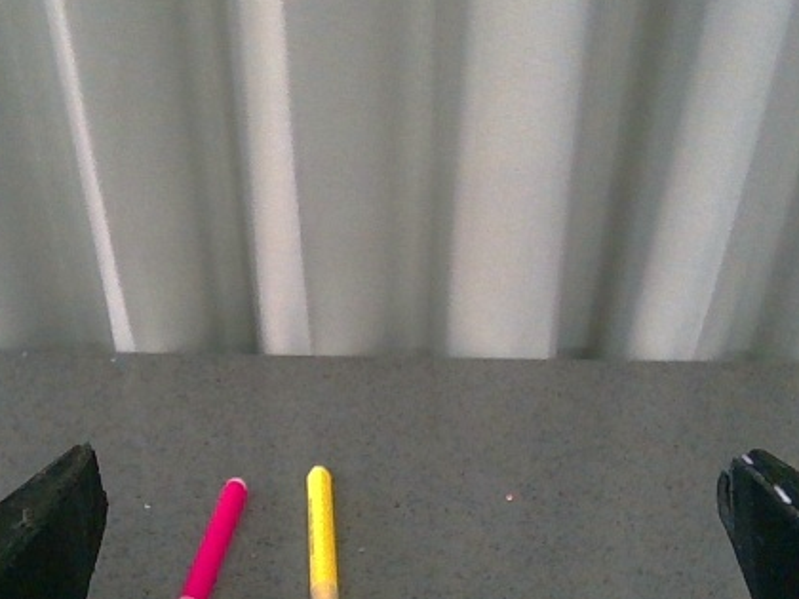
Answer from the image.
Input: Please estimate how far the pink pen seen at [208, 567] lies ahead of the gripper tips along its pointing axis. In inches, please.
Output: 9.0 inches.
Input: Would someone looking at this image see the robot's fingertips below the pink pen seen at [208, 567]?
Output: No.
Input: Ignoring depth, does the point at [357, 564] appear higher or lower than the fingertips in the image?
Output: The point at [357, 564] is lower in the image.
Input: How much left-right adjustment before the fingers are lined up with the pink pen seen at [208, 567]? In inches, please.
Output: Close to 3.4 inches left.
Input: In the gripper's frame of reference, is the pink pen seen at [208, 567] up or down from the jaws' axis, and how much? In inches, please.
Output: 11.3 inches down.
